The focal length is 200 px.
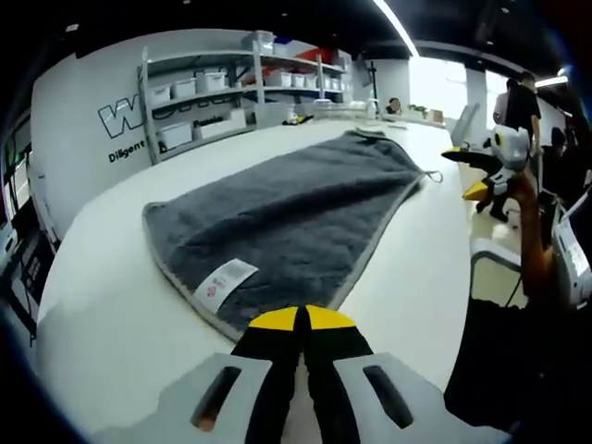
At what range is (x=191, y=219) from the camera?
0.23 metres

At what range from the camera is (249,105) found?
107.72 inches

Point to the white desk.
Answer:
(102, 305)

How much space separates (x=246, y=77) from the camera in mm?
2487

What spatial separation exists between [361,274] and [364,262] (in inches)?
0.45

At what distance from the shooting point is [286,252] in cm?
17.3

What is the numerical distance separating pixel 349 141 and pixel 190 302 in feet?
1.94

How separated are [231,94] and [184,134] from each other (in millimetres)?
1090

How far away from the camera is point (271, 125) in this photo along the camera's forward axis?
2.29 m

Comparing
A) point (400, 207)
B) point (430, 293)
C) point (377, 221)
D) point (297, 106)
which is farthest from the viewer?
point (297, 106)

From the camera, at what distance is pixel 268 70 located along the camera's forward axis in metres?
2.77

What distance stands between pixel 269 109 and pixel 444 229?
2571mm

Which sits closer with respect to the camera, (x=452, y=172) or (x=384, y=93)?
(x=452, y=172)

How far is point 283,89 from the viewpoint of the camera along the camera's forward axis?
2553 millimetres

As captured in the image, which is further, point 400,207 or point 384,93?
point 384,93

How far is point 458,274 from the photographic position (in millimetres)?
127

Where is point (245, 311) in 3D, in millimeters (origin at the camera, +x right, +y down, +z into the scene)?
(-38, 62, 122)

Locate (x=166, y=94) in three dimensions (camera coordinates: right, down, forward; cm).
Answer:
(-147.7, -139.7, 143.9)
